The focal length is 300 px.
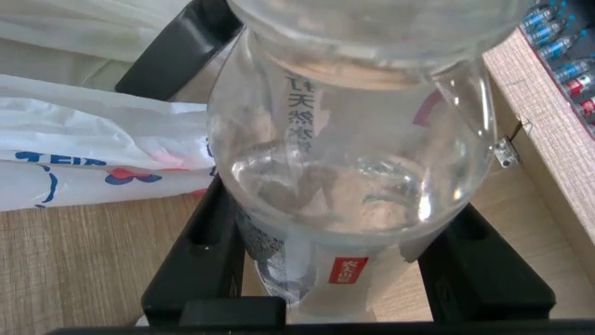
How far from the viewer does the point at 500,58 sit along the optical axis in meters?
0.212

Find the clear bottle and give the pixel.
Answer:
(353, 167)

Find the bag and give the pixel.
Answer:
(84, 140)

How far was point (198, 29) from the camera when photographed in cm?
20.3
